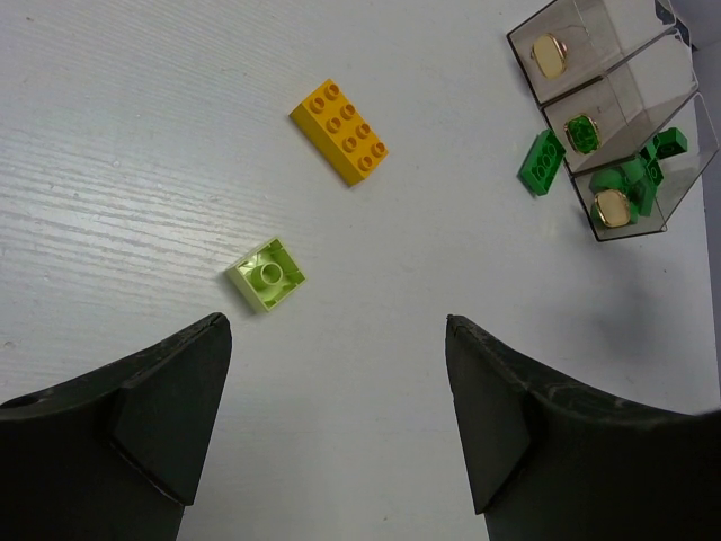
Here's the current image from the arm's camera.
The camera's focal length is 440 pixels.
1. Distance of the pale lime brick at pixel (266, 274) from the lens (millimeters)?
258
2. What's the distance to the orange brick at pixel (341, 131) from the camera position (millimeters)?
290
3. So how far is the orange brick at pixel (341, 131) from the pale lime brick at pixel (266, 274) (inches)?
4.3
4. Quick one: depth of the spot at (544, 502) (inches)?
2.9
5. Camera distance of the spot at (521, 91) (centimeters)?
43.2
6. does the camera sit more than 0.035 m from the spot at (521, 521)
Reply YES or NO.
YES.
